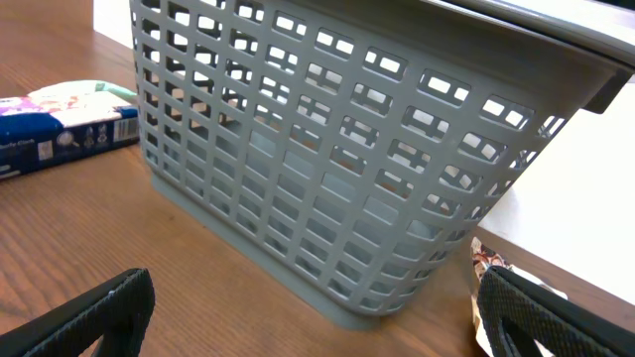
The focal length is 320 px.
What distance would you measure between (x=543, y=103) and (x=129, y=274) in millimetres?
197

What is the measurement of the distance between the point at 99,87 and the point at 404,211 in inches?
19.45

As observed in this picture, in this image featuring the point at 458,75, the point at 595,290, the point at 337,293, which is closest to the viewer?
the point at 458,75

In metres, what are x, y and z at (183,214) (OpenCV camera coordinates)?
(-0.149, 0.043, 0.365)

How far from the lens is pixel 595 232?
51.1cm

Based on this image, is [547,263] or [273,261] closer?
[273,261]

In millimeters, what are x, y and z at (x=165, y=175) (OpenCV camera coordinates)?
(-164, -2, 353)

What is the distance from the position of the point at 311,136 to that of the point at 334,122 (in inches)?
1.11

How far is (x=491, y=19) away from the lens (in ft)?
0.470

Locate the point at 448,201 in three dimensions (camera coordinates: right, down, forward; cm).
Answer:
(8.9, 1.6, 21.2)

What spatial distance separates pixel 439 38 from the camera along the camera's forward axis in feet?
0.549

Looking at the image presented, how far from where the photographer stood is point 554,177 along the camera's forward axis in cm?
51.7

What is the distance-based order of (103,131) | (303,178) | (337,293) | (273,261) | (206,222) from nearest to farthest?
1. (303,178)
2. (337,293)
3. (273,261)
4. (206,222)
5. (103,131)

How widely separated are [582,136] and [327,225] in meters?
0.472

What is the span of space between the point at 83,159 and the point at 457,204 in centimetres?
42.1

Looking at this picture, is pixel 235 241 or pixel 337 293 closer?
pixel 337 293

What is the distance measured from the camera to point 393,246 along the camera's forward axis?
0.233m

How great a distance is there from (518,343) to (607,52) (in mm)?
129

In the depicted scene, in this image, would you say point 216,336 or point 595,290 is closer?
point 216,336

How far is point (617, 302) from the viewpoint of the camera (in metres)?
0.501

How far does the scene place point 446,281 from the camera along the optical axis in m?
0.416

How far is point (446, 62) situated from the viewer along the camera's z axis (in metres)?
0.171

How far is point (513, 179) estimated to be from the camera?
7.89 inches
